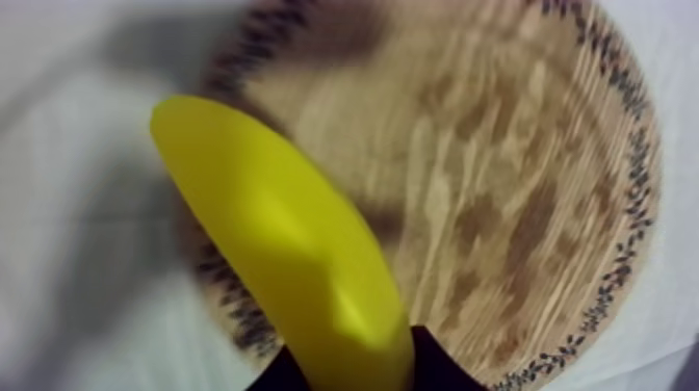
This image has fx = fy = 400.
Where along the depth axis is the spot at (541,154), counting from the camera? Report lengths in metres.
0.249
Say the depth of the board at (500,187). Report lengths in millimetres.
254
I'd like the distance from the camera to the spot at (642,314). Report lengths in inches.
11.8
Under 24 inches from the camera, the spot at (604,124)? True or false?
True
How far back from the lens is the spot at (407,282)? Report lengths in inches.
10.5
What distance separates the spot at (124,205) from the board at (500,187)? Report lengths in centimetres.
25.5
